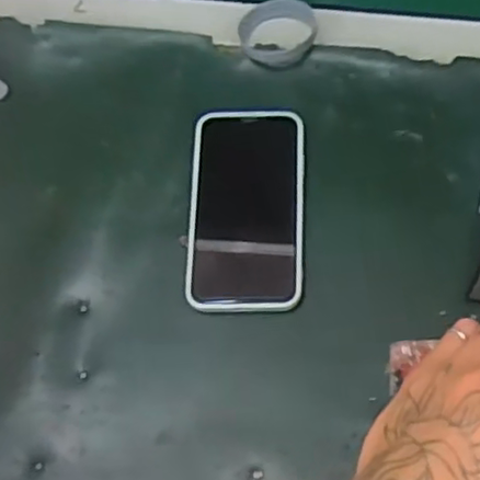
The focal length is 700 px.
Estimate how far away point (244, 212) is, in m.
0.465
